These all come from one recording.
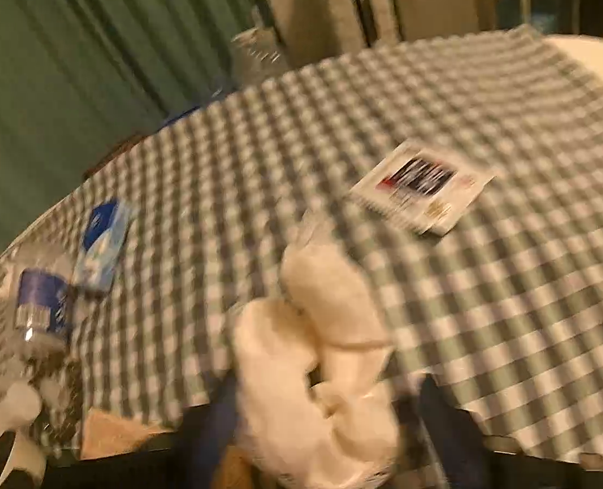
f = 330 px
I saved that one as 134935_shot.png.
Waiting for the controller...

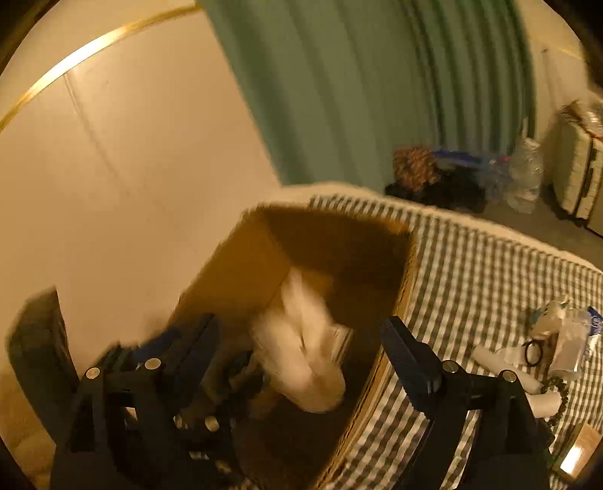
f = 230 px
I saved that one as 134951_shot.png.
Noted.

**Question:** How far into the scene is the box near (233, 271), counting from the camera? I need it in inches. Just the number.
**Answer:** 12.4

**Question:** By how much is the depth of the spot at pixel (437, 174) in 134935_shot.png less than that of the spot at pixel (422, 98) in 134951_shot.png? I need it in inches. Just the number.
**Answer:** 42.4

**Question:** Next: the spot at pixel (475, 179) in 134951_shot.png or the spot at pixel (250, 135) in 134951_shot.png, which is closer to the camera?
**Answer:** spot at pixel (250, 135) in 134951_shot.png

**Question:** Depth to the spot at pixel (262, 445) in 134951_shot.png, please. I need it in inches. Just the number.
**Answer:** 8.5

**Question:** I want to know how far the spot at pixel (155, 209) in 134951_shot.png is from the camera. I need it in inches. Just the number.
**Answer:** 14.8

